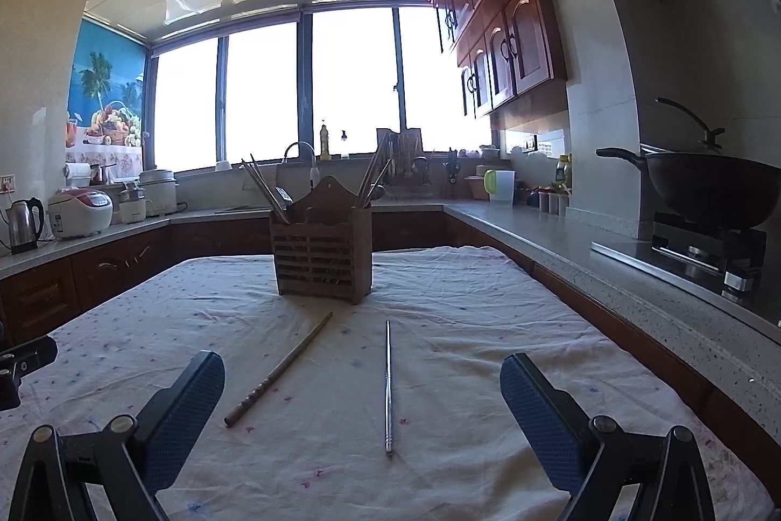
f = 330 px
**Question:** Find which of the slatted wooden utensil holder seen at (321, 254) and the round bamboo chopstick seen at (294, 353) lies farther from the camera.
**Answer:** The slatted wooden utensil holder.

**Question:** Tell me how wide the slatted wooden utensil holder seen at (321, 254) is.
**Answer:** 15.9 centimeters.

